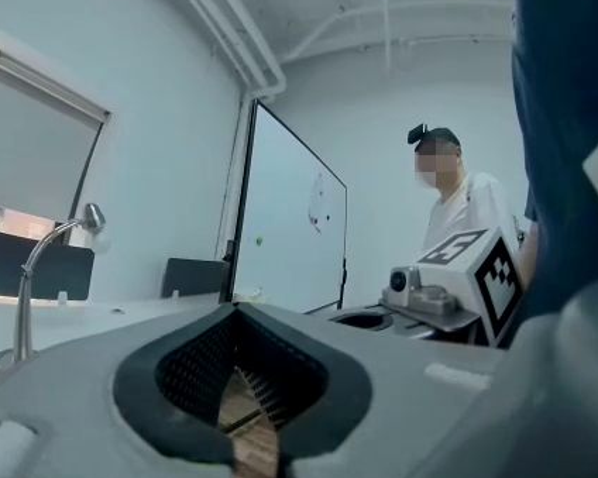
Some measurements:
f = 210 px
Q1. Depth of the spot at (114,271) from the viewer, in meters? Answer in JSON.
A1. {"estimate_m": 0.82}

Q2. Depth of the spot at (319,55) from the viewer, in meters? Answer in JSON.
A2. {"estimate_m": 1.96}

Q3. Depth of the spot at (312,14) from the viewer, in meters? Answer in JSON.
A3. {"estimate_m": 1.52}

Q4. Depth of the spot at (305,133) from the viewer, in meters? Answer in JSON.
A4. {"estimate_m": 1.87}

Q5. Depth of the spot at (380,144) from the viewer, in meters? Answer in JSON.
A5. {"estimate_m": 1.74}

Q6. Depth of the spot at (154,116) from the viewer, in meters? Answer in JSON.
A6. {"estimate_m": 0.92}

